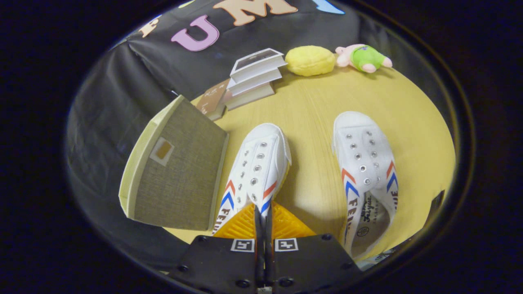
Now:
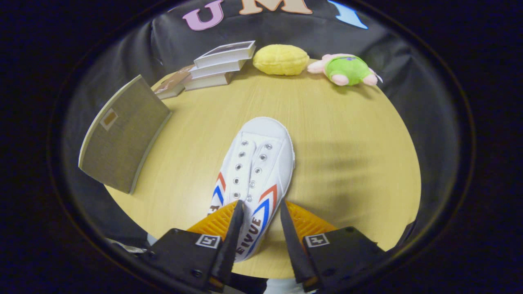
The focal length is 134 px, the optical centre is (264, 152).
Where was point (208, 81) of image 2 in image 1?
[253, 94]
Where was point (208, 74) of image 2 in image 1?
[251, 87]
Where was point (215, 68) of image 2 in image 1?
[254, 81]
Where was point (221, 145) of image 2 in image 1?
[313, 149]
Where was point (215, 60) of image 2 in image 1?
[251, 72]
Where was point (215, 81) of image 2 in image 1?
[260, 93]
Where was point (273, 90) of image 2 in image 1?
[324, 89]
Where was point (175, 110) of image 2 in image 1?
[232, 130]
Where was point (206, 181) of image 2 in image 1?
[316, 188]
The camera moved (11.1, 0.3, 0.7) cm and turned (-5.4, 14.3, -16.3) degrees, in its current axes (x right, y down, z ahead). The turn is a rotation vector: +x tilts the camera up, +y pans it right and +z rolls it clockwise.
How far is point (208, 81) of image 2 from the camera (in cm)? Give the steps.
Match in image 1: (253, 94)
Lens distortion: too large to triangulate
Depth by eye ≈ 32.8 cm
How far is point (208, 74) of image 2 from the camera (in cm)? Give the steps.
Match in image 1: (251, 87)
Lens distortion: too large to triangulate
Depth by eye ≈ 31.4 cm
